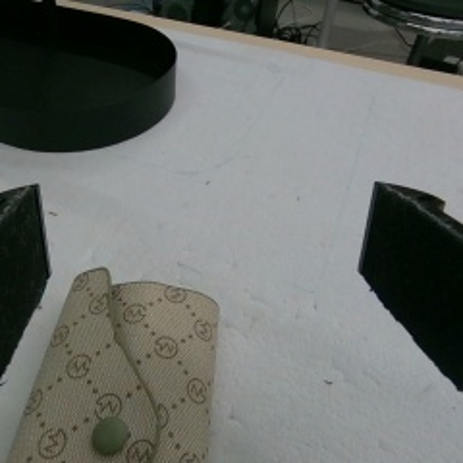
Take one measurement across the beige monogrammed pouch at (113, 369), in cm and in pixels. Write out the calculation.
True size ≈ 6.0 cm
Endpoints: (43, 364), (212, 378)
Size in pixels = √((212 - 43)² + (378 - 364)²) = 170 px
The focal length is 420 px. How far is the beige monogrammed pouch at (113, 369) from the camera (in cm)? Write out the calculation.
Distance from the camera = focal length × true size / size in pixels = 420 × 6.0 / 170 = 14.8 cm
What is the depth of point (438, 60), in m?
1.71
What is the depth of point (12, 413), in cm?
15.4
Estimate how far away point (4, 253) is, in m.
0.09
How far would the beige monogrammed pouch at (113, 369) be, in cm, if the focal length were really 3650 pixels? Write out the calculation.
Distance from the camera = focal length × true size / size in pixels = 3650 × 6.0 / 170 = 128.8 cm
